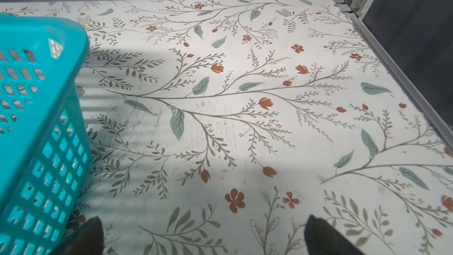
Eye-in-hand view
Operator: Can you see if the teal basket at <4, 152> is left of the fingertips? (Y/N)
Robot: Y
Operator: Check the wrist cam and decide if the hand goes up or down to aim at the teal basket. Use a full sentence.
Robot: To aim directly at the teal basket, the end effector must shift, in its own camera frame, up.
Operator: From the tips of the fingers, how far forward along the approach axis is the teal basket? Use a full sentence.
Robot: In the pointing direction, the distance still to close between the jaws and the teal basket is 0.007 m.
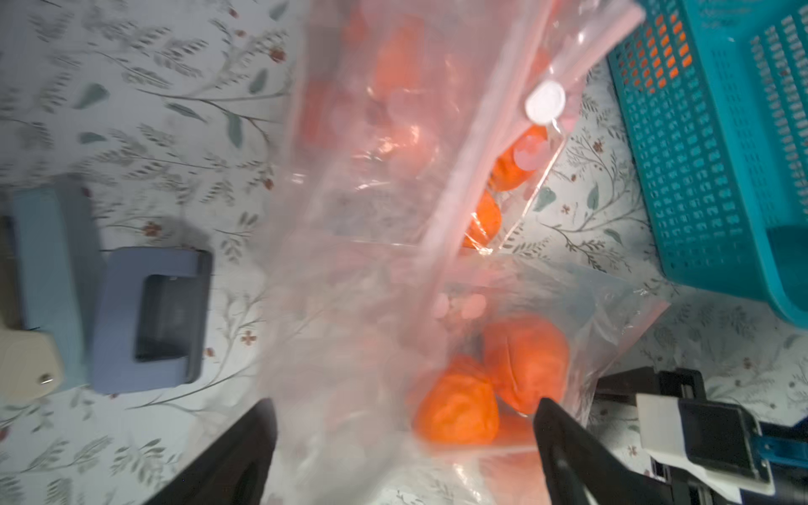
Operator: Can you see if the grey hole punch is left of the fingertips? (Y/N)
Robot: Y
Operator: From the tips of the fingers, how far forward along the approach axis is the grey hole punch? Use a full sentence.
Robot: In the pointing direction, the distance still to close between the jaws and the grey hole punch is 0.124 m.
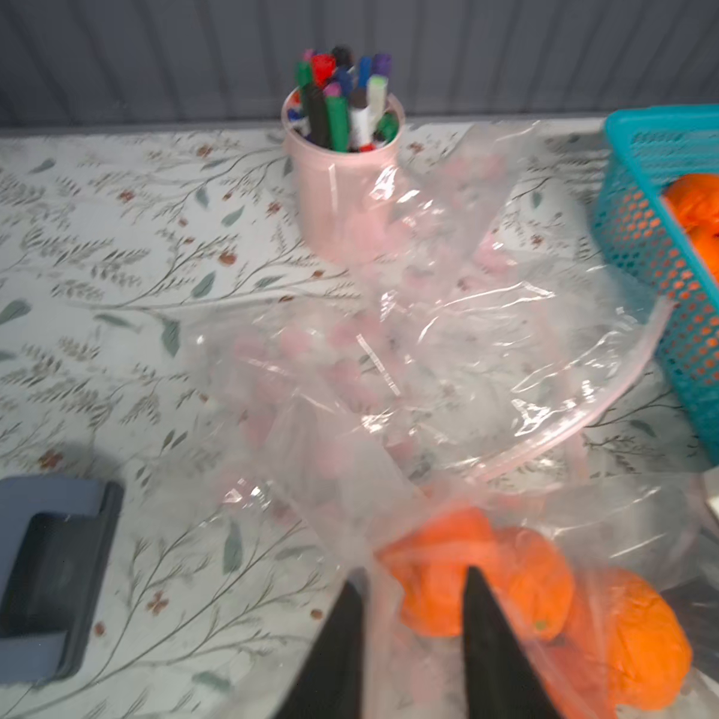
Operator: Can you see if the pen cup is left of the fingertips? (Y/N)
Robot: Y
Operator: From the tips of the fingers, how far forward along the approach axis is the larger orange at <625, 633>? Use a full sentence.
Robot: In the pointing direction, the distance still to close between the jaws and the larger orange at <625, 633> is 0.061 m.
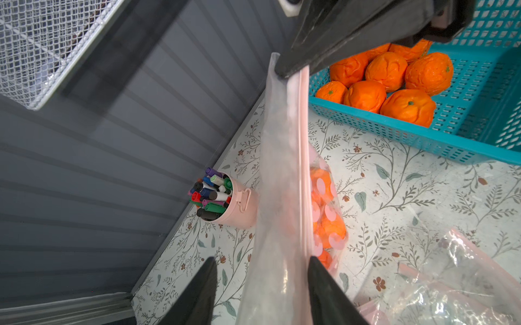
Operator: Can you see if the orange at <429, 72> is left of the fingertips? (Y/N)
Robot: N
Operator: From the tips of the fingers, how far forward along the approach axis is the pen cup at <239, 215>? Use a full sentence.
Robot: In the pointing direction, the distance still to close between the jaws and the pen cup is 0.210 m.
